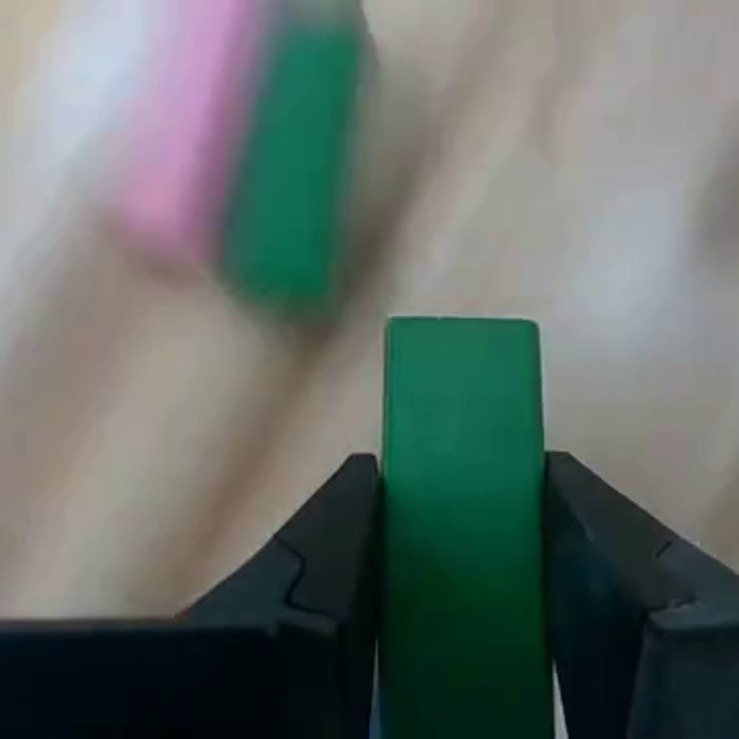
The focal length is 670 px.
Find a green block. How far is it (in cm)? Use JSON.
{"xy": [286, 214], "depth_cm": 15.4}
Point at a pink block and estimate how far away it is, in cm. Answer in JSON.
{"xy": [193, 109], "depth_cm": 16.2}
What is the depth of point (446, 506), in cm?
9.2
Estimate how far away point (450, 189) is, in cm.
16.2
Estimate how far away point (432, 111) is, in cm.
16.5
